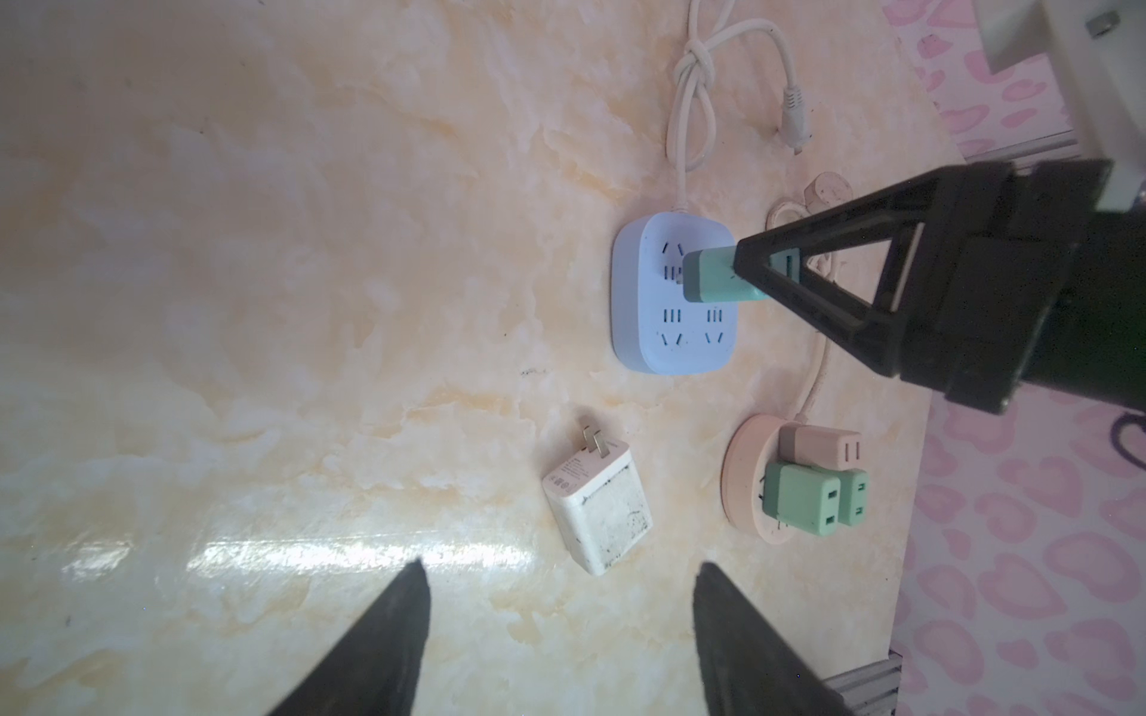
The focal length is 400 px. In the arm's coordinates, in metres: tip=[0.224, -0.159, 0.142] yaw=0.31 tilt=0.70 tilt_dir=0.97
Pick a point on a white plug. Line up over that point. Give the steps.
White plug: at (594, 490)
Spot straight below the gripper: (415, 448)
Gap right in the image ~ 0.090 m
Gap up in the image ~ -0.029 m
Image right, in the arm's axes = (cos(yaw), sin(yaw)) = (cos(0.31), sin(0.31)) = (0.952, 0.305)
Image up, in the arm's axes = (-sin(yaw), cos(yaw)) = (-0.305, 0.952)
Move = gap right * image right + gap up * image up = 0.090 * (0.952, 0.305) + (-0.029) * (-0.305, 0.952) = (0.095, 0.000) m
Goal = tip + move = (0.224, -0.159) + (0.095, 0.000) = (0.319, -0.159) m
Distance to move = sqrt(0.095**2 + 0.000**2) = 0.095 m
Lined up to begin with (within 0.02 m)? 0.095 >= 0.02, so no
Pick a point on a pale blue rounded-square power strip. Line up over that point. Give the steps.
Pale blue rounded-square power strip: at (674, 336)
Spot straight below the gripper: (415, 448)
Gap right in the image ~ 0.154 m
Gap up in the image ~ 0.052 m
Image right, in the arm's axes = (cos(yaw), sin(yaw)) = (cos(0.31), sin(0.31)) = (0.952, 0.305)
Image up, in the arm's axes = (-sin(yaw), cos(yaw)) = (-0.305, 0.952)
Move = gap right * image right + gap up * image up = 0.154 * (0.952, 0.305) + 0.052 * (-0.305, 0.952) = (0.131, 0.096) m
Goal = tip + move = (0.224, -0.159) + (0.131, 0.096) = (0.355, -0.063) m
Distance to move = sqrt(0.131**2 + 0.096**2) = 0.162 m
Lined up to begin with (within 0.02 m)? 0.162 >= 0.02, so no
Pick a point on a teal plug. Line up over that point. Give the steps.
Teal plug: at (801, 490)
Spot straight below the gripper: (415, 448)
Gap right in the image ~ 0.262 m
Gap up in the image ~ -0.055 m
Image right, in the arm's axes = (cos(yaw), sin(yaw)) = (cos(0.31), sin(0.31)) = (0.952, 0.305)
Image up, in the arm's axes = (-sin(yaw), cos(yaw)) = (-0.305, 0.952)
Move = gap right * image right + gap up * image up = 0.262 * (0.952, 0.305) + (-0.055) * (-0.305, 0.952) = (0.266, 0.028) m
Goal = tip + move = (0.224, -0.159) + (0.266, 0.028) = (0.490, -0.131) m
Distance to move = sqrt(0.266**2 + 0.028**2) = 0.267 m
Lined up to begin with (within 0.02 m)? 0.267 >= 0.02, so no
